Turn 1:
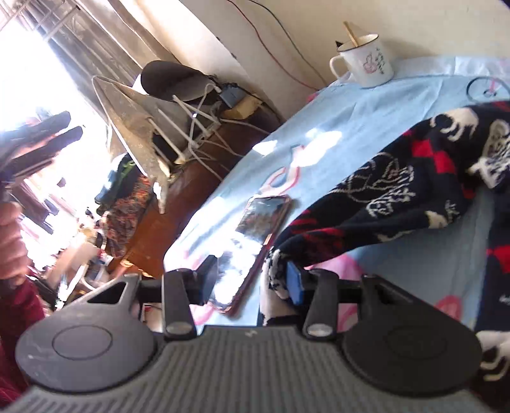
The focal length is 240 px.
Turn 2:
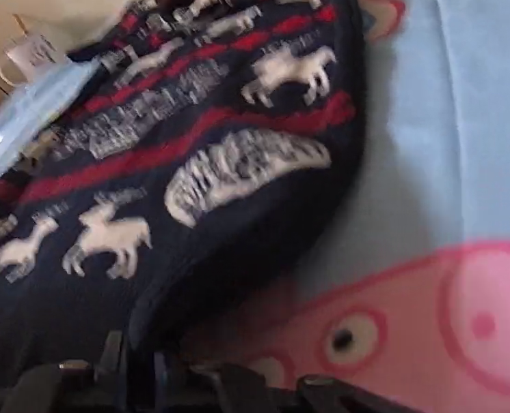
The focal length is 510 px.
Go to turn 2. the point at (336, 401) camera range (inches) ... 3.3
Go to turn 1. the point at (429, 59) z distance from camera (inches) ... 8.5
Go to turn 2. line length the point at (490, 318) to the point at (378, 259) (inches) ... 1.8
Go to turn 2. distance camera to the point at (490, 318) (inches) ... 5.1
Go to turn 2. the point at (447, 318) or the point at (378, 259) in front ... point at (447, 318)
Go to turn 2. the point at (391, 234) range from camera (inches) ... 6.7
